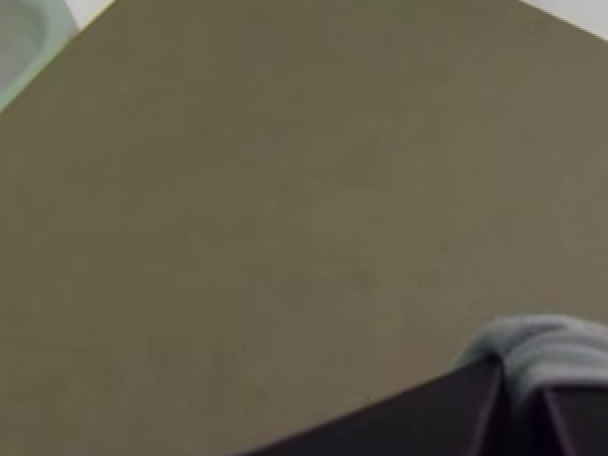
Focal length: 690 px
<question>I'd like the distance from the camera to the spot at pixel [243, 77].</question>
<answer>314 mm.</answer>
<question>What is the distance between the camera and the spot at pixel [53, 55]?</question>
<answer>325 mm.</answer>
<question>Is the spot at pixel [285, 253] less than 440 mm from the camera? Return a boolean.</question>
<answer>True</answer>
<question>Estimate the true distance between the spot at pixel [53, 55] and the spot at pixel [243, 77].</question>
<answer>102 mm.</answer>
